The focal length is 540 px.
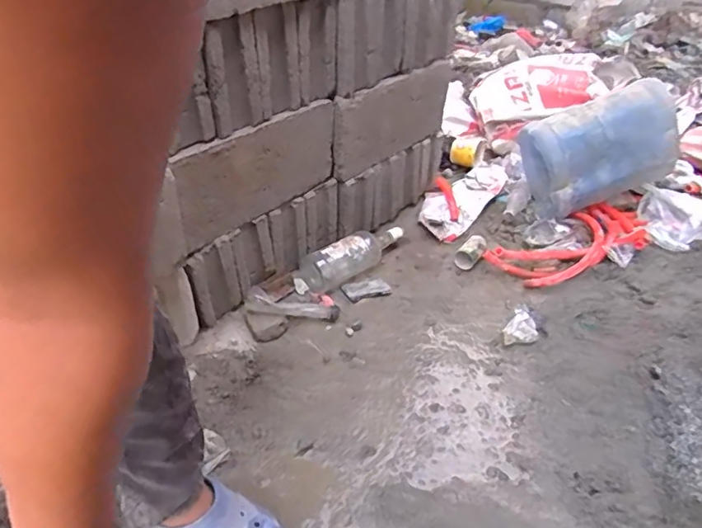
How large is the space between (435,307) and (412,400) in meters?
0.267

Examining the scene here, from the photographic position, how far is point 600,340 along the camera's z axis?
41.59 inches

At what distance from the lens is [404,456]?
35.91 inches

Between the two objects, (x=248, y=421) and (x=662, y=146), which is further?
(x=662, y=146)

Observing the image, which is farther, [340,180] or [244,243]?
[340,180]

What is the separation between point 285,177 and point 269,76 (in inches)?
8.15

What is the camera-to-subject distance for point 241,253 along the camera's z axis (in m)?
1.106

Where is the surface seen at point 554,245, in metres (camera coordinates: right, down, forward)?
(0.503, -0.046, 1.339)

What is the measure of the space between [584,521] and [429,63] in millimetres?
964

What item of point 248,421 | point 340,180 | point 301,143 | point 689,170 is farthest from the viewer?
point 689,170

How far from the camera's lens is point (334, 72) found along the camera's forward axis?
1.064 metres

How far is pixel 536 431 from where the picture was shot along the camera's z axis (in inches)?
36.72

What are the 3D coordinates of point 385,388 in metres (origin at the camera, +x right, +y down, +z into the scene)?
(0.066, 0.239, 1.038)

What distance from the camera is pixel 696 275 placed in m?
1.125

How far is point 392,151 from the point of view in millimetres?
1307

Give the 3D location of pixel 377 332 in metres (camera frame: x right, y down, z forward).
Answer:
(0.057, 0.146, 1.148)

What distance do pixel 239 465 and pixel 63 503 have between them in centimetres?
62.0

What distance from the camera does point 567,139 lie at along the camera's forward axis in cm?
129.4

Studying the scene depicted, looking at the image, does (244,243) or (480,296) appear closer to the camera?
(244,243)

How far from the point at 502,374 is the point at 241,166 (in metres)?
0.636

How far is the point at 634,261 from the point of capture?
123.8 cm

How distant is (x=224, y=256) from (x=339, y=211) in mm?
324

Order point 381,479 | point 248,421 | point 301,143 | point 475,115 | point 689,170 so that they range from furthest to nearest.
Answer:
point 475,115, point 689,170, point 301,143, point 248,421, point 381,479
